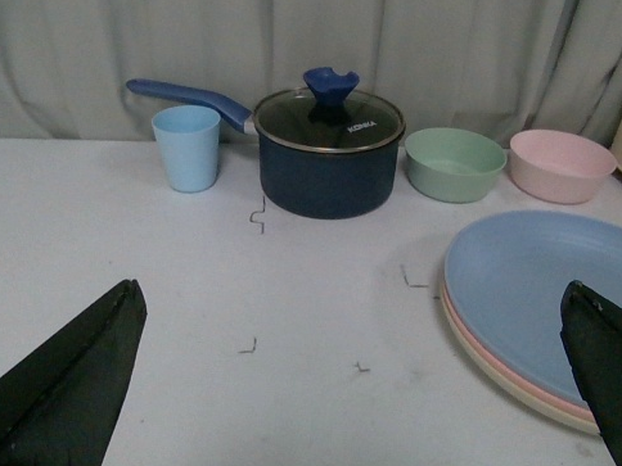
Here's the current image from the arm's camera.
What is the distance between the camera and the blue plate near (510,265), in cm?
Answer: 48.7 centimetres.
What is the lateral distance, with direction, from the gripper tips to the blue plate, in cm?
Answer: 19.7 centimetres right.
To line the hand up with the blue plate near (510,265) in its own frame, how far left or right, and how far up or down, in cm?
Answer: 19.7 centimetres right / 24.7 centimetres down.
